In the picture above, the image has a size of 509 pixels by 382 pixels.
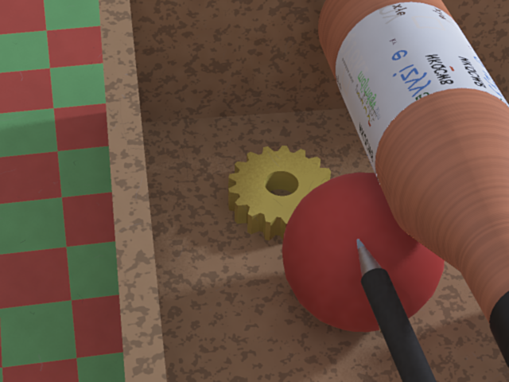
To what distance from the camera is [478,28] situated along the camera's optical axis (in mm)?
609

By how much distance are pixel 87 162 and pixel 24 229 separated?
5.3 centimetres

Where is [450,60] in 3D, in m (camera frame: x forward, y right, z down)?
(0.483, 0.079, -0.052)

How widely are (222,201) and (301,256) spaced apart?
9.6cm

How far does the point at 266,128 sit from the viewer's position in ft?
2.053

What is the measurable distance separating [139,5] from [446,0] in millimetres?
151

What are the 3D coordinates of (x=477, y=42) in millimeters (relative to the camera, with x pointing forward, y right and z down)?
(616, 114, -76)

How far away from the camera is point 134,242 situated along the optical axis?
0.418 meters

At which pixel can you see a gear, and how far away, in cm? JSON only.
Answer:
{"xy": [268, 178], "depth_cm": 58.7}

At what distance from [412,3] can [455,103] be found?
0.276 feet

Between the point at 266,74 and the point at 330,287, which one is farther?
the point at 266,74

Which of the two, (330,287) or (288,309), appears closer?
(330,287)

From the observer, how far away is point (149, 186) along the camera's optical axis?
0.595 metres

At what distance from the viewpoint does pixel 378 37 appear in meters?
0.509

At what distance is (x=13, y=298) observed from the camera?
549 millimetres

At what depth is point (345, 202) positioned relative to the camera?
49.9 centimetres

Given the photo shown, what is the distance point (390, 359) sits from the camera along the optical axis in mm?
529

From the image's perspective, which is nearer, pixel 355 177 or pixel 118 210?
pixel 118 210
